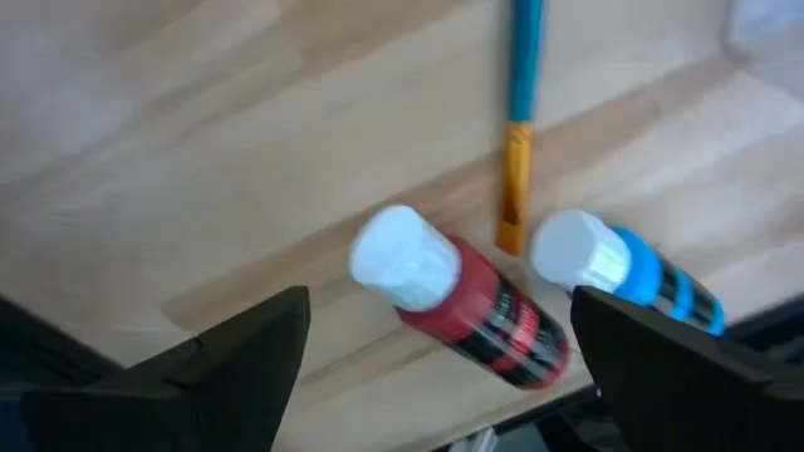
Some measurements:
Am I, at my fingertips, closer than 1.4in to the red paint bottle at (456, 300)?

yes

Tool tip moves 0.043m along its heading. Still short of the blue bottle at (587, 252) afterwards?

no

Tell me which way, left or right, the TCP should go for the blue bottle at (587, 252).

Right, I think.

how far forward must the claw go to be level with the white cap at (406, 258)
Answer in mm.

I'd say 11mm.

